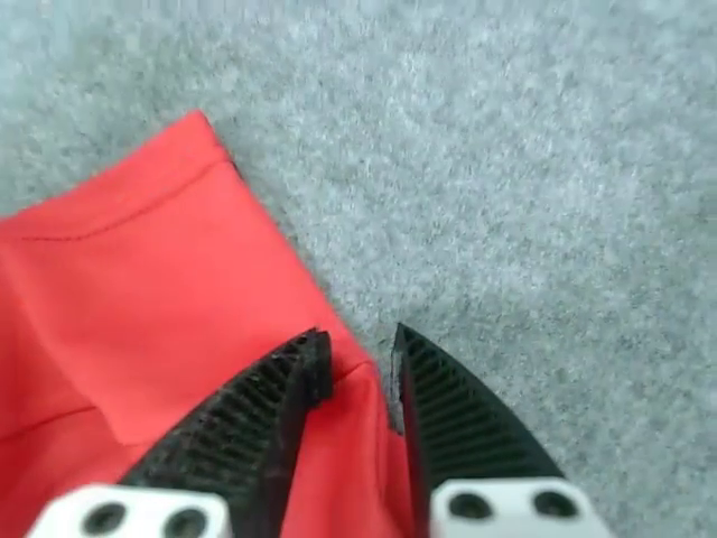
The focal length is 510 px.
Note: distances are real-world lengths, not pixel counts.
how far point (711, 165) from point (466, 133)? 7.6 cm.
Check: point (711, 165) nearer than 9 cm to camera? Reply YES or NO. NO.
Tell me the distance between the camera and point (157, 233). 15.0 cm.
